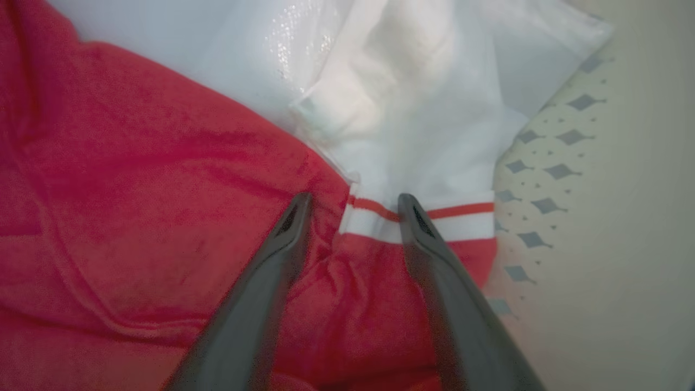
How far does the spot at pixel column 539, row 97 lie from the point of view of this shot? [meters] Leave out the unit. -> 0.096
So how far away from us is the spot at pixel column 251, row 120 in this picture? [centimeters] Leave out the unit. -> 9.8
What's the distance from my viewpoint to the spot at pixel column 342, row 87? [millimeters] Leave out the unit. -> 98
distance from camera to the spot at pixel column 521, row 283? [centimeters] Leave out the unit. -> 8.4
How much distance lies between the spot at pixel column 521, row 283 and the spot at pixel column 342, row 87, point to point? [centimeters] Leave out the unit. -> 9.1
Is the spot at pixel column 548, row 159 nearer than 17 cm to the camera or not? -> yep
